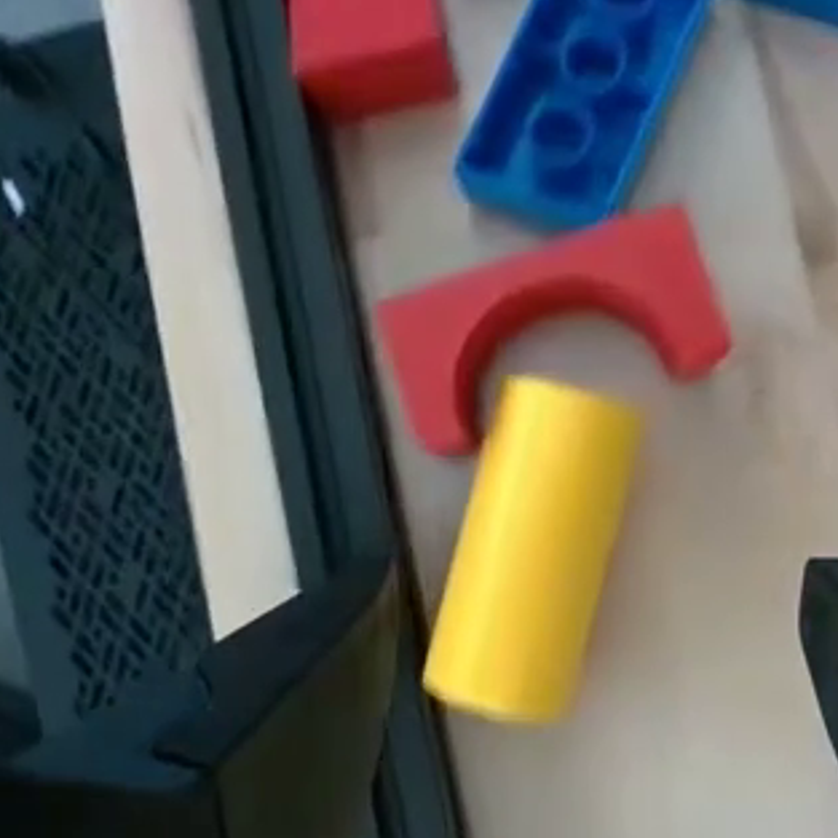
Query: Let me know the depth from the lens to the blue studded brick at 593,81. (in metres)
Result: 0.170 metres, roughly.
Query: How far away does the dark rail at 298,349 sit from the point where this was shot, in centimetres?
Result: I'd estimate 17.4 centimetres.
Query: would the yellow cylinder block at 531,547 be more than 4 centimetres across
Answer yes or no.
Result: No.
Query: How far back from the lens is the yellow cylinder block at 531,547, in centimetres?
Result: Its depth is about 15.6 centimetres.
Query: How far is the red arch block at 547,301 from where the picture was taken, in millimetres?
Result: The red arch block at 547,301 sits about 166 millimetres away.
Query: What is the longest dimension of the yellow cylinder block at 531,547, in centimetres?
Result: Maybe 6.1 centimetres.
